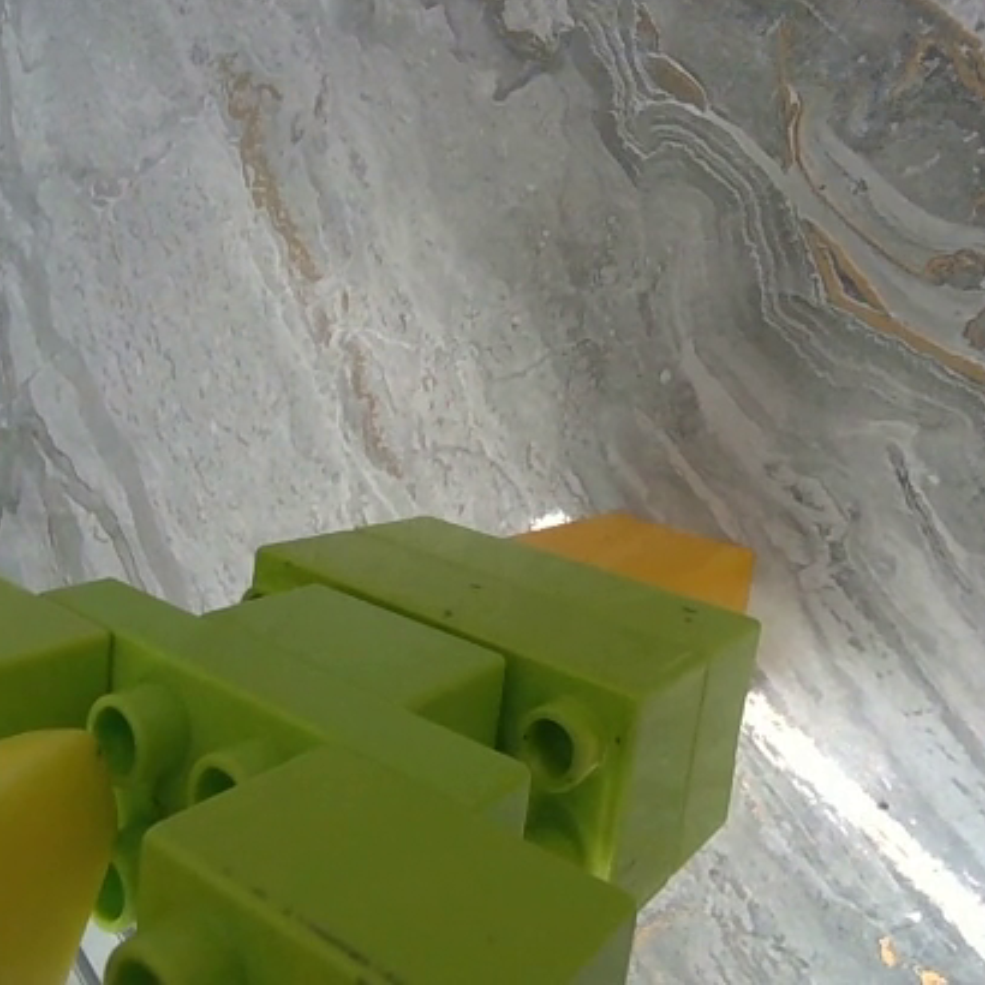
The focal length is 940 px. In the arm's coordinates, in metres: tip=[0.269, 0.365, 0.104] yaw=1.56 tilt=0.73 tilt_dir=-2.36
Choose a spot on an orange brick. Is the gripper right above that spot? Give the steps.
Orange brick: at (645, 548)
Spot straight below the gripper: (573, 764)
Offset right in the image ≈ -0.030 m (measured parallel to the ground, though from here the point appears right of the landing spot)
Offset up in the image ≈ 0.013 m
Image right, in the arm's axes = (cos(yaw), sin(yaw)) = (cos(1.56), sin(1.56)) = (0.011, 1.000)
Image up, in the arm's axes = (-sin(yaw), cos(yaw)) = (-1.000, 0.011)
Move = offset right · image right + offset up · image up = -0.030 · (0.011, 1.000) + 0.013 · (-1.000, 0.011) = (-0.013, -0.030) m
New position = tip + move = (0.269, 0.365) + (-0.013, -0.030) = (0.256, 0.335) m
Length of the move = √((-0.013)² + (-0.030)²) = 0.033 m
Lined up (within 0.02 m)? 0.033 ≥ 0.02, so no
